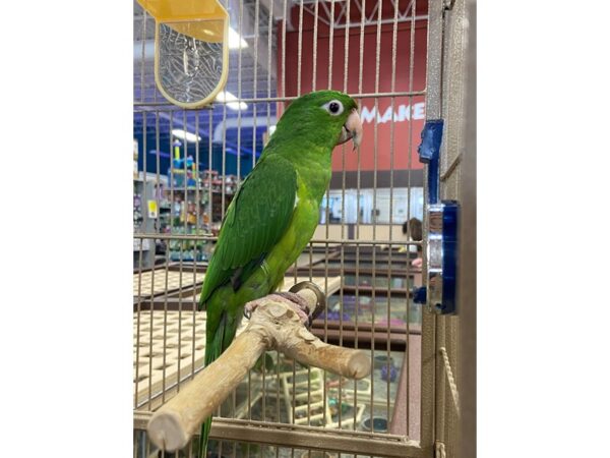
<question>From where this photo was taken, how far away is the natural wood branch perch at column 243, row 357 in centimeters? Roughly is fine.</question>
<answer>36 centimetres</answer>
